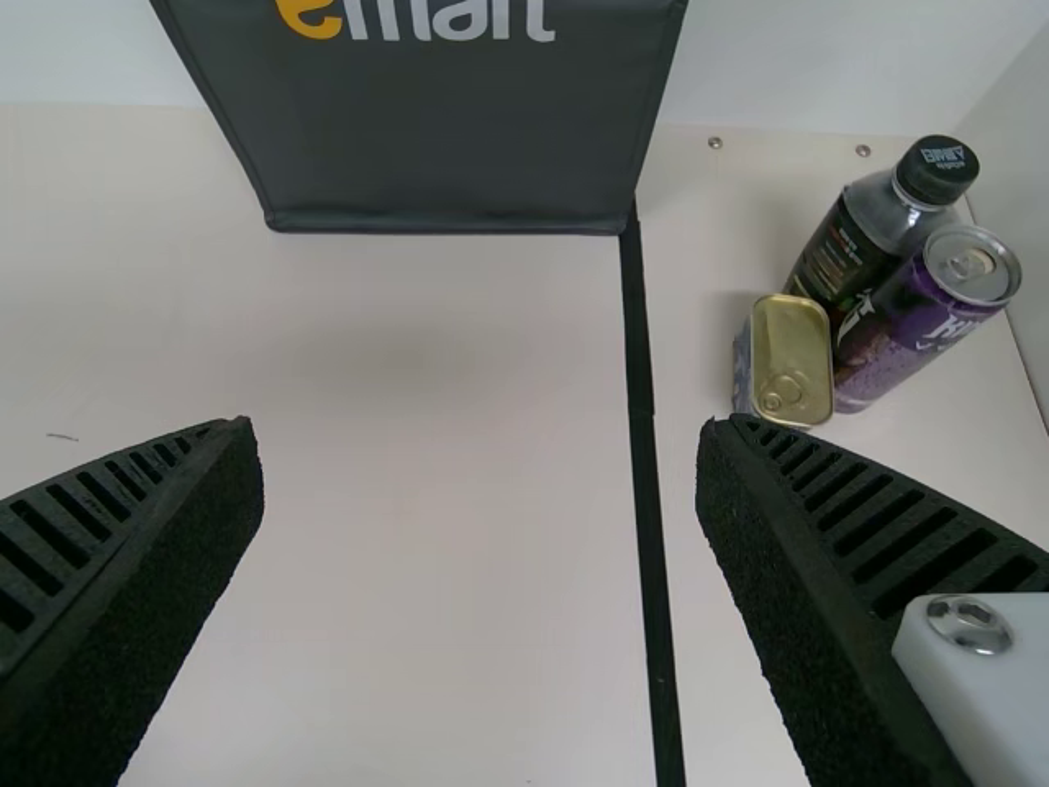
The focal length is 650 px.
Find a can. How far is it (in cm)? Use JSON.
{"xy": [959, 279], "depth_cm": 35.1}
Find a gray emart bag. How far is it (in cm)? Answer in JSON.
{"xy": [372, 115], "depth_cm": 41.4}
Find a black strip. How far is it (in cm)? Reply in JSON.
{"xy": [635, 315], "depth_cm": 50.8}
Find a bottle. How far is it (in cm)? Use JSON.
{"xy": [882, 217], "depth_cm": 39.5}
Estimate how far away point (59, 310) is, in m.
0.486
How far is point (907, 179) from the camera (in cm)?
37.7
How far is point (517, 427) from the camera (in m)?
0.464
